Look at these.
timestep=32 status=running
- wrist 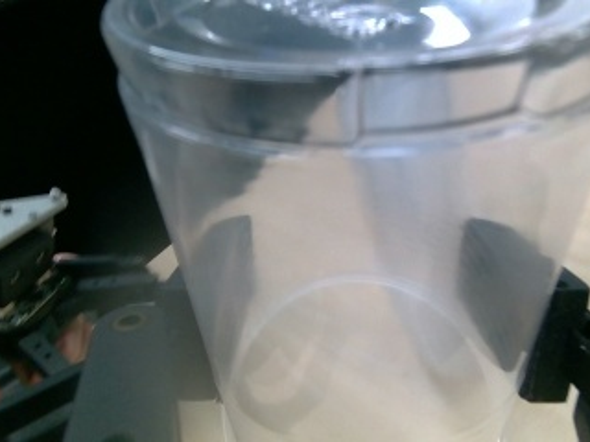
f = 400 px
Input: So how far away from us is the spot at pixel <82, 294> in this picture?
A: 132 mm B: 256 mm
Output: B: 256 mm
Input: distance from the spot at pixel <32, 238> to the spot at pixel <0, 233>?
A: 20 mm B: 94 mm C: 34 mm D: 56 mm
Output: A: 20 mm
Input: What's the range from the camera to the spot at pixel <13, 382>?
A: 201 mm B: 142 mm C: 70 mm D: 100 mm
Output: A: 201 mm
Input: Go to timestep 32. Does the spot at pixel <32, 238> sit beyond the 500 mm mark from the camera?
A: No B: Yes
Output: A: No
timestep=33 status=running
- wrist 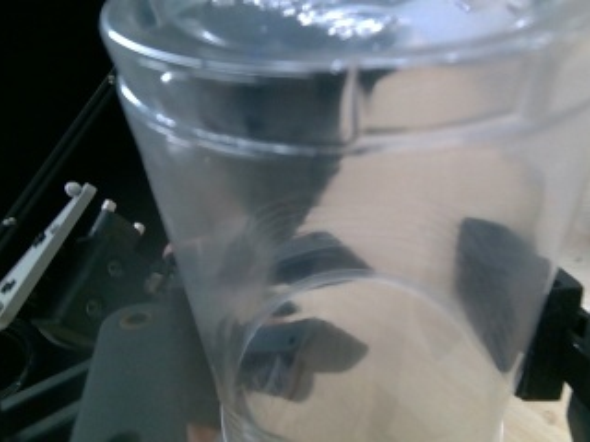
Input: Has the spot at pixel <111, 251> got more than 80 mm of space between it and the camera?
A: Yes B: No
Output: A: Yes
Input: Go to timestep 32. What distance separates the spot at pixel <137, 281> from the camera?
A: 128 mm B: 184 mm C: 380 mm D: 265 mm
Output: D: 265 mm
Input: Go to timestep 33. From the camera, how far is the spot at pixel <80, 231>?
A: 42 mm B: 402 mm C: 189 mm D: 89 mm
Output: C: 189 mm
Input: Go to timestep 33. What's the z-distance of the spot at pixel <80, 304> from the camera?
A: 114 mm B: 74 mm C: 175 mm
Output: C: 175 mm
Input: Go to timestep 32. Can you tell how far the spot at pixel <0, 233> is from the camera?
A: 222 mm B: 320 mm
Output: A: 222 mm
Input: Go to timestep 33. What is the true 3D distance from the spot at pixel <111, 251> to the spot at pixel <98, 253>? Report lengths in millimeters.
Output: 6 mm
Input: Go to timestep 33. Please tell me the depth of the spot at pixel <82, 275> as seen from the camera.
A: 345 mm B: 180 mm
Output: B: 180 mm
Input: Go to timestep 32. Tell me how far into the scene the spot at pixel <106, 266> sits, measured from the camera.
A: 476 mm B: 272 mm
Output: B: 272 mm
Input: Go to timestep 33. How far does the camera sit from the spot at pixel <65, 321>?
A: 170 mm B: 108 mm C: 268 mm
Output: A: 170 mm
